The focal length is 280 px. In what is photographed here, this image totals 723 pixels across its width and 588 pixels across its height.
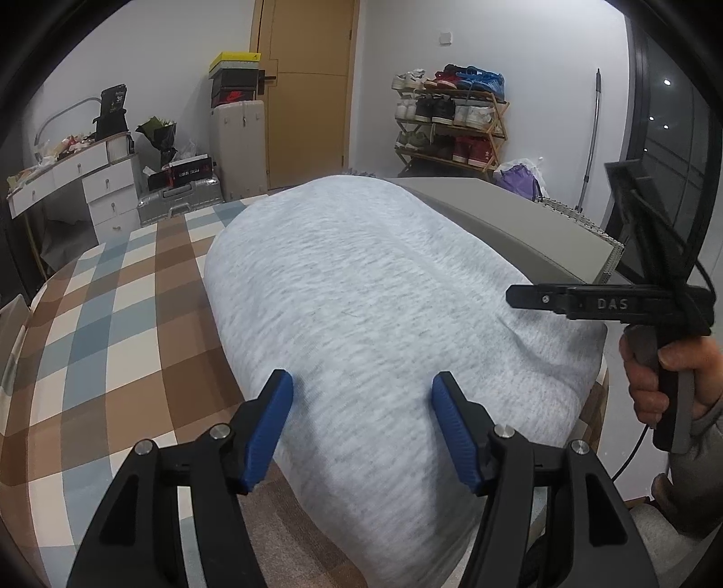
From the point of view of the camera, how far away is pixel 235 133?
1.240 m

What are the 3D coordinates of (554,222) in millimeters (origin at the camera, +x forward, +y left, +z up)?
(437, -382, 174)

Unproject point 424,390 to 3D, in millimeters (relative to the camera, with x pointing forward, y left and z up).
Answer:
(113, -26, -34)

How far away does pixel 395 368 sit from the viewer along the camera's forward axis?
119mm

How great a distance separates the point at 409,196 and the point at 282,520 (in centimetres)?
35.3

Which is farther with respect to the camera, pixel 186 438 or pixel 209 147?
pixel 209 147

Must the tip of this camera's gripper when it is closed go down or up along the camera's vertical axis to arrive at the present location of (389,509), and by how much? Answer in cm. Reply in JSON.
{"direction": "down", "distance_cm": 3.8}

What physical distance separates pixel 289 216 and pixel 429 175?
5.266 ft

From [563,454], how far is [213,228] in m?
0.509

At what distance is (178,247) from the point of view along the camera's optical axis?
355 millimetres

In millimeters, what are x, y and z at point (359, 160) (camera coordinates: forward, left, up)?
(2257, 23, 1350)

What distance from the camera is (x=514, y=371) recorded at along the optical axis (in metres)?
0.138

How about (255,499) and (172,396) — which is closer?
(255,499)

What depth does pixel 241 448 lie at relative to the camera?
68 mm

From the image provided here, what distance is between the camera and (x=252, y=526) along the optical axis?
0.112 metres

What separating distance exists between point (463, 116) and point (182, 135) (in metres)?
1.810

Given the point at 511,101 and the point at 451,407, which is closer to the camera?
the point at 451,407

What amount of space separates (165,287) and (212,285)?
147 millimetres

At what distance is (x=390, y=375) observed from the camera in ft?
0.379

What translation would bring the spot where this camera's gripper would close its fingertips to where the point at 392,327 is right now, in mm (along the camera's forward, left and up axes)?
(7, -15, 26)

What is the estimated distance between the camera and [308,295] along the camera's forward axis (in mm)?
148

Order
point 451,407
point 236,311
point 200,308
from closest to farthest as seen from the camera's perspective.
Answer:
point 451,407 < point 236,311 < point 200,308

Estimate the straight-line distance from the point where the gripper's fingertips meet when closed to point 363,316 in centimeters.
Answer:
3.3

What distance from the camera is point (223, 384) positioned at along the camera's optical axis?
0.612 feet

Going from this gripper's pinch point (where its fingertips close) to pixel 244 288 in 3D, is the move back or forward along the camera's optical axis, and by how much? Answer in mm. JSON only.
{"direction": "forward", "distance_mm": 35}

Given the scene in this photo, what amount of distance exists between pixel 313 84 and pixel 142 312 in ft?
7.665

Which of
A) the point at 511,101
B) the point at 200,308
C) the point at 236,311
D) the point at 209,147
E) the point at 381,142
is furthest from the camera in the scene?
the point at 381,142
